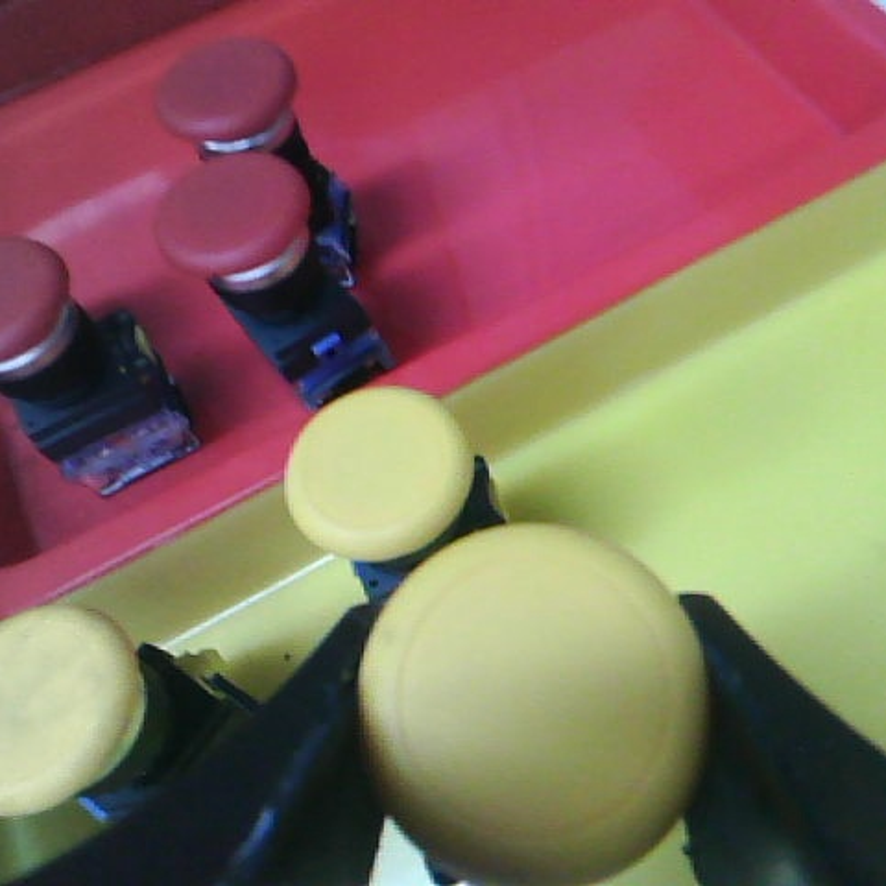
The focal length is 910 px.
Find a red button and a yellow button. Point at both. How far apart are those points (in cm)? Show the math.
Red button: at (2, 287), depth ≈ 21.8 cm
Yellow button: at (536, 674), depth ≈ 9.3 cm
Gap across the image ≈ 13.8 cm
Depth gap = 21.8 - 9.3 = 12.5 cm
Distance = sqrt(gap across the image^2 + depth gap^2) = sqrt(13.8^2 + 12.5^2) = 18.6 cm
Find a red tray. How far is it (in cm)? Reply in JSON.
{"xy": [539, 155], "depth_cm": 32.1}
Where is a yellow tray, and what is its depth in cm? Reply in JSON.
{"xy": [848, 429], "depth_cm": 25.8}
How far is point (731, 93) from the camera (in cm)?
32.5
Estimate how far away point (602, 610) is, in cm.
9.6
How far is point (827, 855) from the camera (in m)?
0.06
